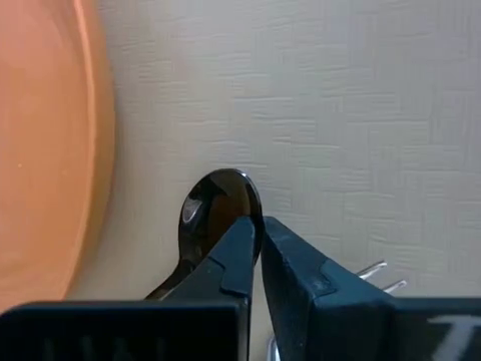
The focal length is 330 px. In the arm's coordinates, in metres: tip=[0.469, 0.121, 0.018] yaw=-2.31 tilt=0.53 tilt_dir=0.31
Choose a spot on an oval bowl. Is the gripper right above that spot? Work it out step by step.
Oval bowl: at (4, 160)
Going straight down, the gripper lands at: (277, 226)
Offset right in the image ≈ -0.142 m
Offset up in the image ≈ 0.022 m
Image right, in the arm's axes = (cos(yaw), sin(yaw)) = (cos(-2.31), sin(-2.31)) = (-0.674, -0.739)
Image up, in the arm's axes = (-sin(yaw), cos(yaw)) = (0.739, -0.674)
Move = offset right × image right + offset up × image up = -0.142 × (-0.674, -0.739) + 0.022 × (0.739, -0.674) = (0.112, 0.090) m
Target = tip + move = (0.469, 0.121) + (0.112, 0.090) = (0.581, 0.211) m
Length of the move = √(0.112² + 0.090²) = 0.144 m
Lined up (within 0.02 m)? 0.144 ≥ 0.02, so no
